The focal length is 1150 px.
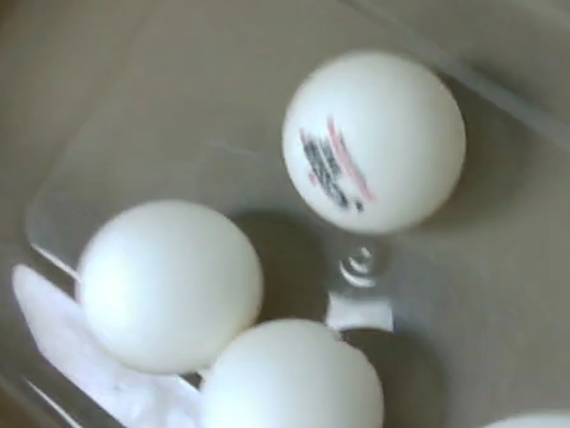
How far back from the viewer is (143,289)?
264 millimetres

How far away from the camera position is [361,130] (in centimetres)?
24.6

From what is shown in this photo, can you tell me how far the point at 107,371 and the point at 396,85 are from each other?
0.387 feet

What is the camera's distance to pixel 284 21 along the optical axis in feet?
1.017

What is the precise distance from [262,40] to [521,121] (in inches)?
3.00

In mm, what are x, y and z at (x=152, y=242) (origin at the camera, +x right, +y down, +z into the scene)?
(-29, 6, 266)

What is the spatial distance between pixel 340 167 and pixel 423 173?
0.74 inches

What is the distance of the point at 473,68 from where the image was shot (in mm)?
282

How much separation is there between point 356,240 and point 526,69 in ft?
0.194

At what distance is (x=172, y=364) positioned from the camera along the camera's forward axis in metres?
0.268

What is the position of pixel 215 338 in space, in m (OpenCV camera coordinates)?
(-0.015, 0.028, 0.266)

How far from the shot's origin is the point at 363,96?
249mm

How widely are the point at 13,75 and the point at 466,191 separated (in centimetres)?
13.0

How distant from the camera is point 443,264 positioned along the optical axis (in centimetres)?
27.7

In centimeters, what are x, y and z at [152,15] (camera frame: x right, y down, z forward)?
(-3.6, -5.4, 33.0)

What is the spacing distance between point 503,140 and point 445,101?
0.082ft

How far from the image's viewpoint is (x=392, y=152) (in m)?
0.246

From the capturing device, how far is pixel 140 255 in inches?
10.45
